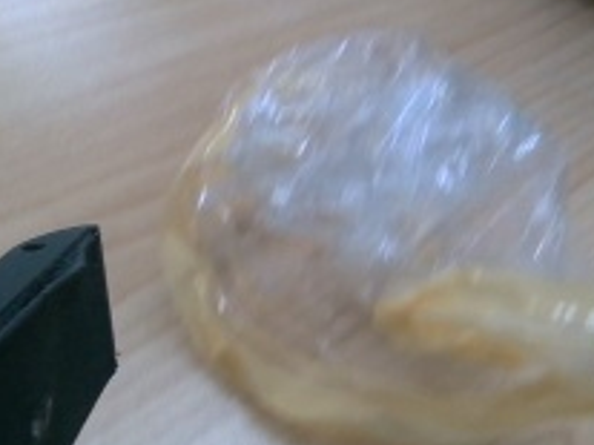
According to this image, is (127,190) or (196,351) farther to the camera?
(127,190)

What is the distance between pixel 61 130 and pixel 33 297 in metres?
0.148

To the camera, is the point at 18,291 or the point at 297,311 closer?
the point at 18,291

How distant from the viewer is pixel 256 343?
164 millimetres

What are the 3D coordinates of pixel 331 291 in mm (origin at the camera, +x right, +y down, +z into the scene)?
(9, 19, 168)

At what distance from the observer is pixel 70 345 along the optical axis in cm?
8.4

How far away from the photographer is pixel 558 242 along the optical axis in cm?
19.3

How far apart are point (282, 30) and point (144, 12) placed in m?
0.055

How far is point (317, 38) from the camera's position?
0.252 meters

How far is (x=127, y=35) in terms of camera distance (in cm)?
24.5

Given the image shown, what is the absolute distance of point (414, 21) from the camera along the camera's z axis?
0.263 meters

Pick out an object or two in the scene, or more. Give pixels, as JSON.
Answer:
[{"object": "crumpled clear wrapper", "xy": [368, 282]}]

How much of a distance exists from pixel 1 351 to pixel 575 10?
28.0 centimetres

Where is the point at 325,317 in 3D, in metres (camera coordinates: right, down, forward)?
(0.008, 0.026, 0.168)

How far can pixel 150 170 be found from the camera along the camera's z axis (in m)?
0.204

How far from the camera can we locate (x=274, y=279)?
173 millimetres

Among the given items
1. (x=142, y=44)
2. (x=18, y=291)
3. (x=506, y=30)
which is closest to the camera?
(x=18, y=291)
